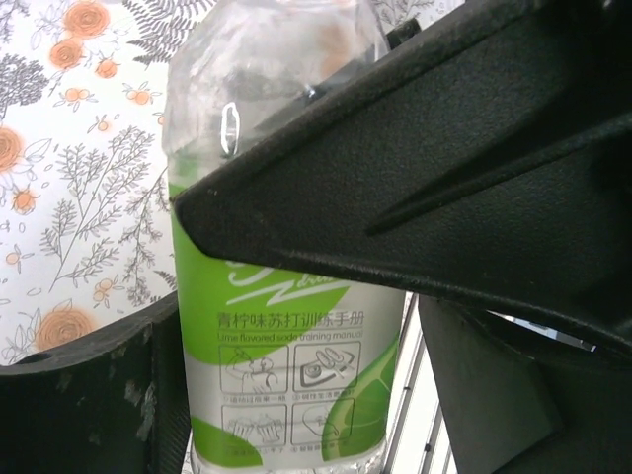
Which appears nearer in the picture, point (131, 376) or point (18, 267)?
point (131, 376)

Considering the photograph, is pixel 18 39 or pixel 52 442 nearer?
pixel 52 442

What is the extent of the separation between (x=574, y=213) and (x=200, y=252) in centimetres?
7.2

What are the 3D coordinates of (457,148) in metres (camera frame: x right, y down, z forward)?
(0.025, -0.015, 0.065)

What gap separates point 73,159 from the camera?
33.2cm

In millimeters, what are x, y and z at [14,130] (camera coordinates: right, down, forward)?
(-259, -93, 333)

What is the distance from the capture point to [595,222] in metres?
0.071

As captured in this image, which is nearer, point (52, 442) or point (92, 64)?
point (52, 442)

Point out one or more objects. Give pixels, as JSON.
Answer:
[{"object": "green-labelled clear plastic bottle", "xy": [287, 346]}]

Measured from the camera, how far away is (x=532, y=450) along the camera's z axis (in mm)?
69

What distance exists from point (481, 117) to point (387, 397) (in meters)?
0.071

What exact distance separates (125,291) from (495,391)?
300 millimetres

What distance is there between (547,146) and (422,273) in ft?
0.097

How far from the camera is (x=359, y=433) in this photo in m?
0.099

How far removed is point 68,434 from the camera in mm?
65

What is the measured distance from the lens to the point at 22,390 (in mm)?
54

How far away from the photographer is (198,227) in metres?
0.071

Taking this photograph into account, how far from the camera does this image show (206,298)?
8.3 cm
